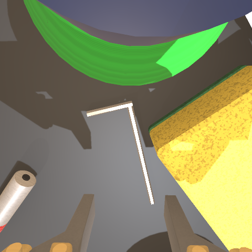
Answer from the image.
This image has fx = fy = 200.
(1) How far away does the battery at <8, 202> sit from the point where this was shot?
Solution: Somewhere near 12.5cm.
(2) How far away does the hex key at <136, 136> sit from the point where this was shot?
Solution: Somewhere near 12.4cm.
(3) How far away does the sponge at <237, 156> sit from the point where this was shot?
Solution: Somewhere near 9.3cm.
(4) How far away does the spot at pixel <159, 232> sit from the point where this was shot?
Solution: Somewhere near 15.5cm.
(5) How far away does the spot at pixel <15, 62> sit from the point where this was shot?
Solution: Somewhere near 11.1cm.
